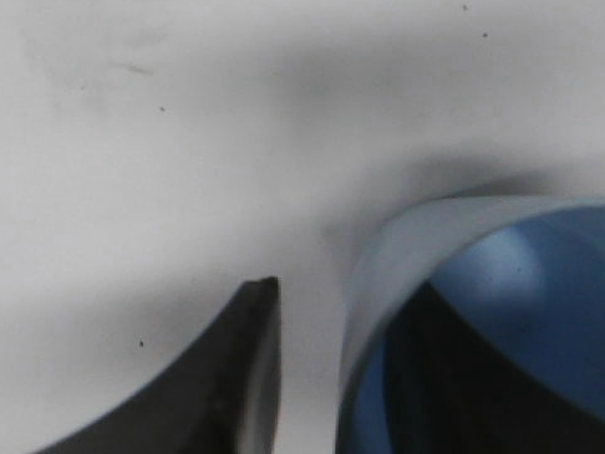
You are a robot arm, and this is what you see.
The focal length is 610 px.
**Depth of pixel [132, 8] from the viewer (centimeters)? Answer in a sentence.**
The depth of pixel [132, 8] is 15.9 centimeters.

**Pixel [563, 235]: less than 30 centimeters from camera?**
yes

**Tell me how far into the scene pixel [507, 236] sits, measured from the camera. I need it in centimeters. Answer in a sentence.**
Seen from the camera, pixel [507, 236] lies at a depth of 16.9 centimeters.

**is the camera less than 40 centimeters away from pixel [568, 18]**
yes

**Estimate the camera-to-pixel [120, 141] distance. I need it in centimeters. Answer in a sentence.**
From the lens, pixel [120, 141] is about 16.4 centimeters away.

